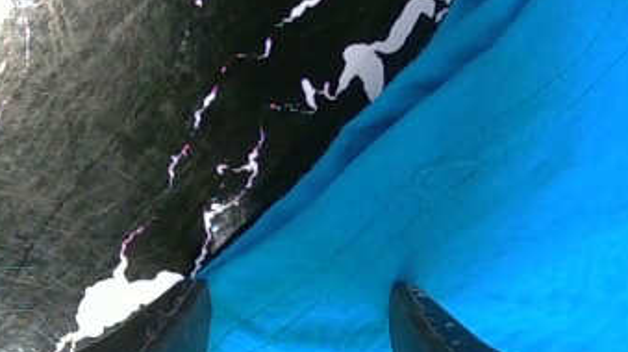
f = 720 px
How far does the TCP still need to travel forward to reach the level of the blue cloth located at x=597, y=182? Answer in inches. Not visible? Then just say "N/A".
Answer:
0.5 inches.
